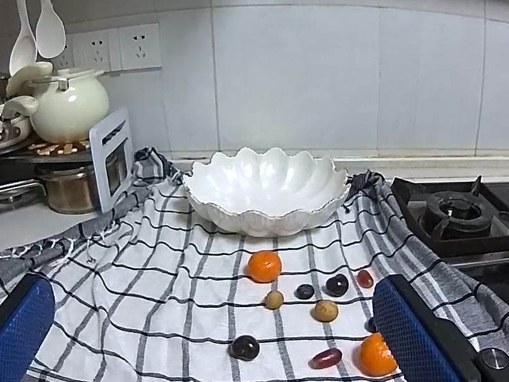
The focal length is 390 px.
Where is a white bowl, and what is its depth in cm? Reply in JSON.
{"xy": [254, 194], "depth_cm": 72.5}
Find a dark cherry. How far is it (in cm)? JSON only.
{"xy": [243, 348], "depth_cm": 36.0}
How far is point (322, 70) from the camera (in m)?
0.730
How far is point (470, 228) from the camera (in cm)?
48.0
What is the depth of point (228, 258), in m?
0.545
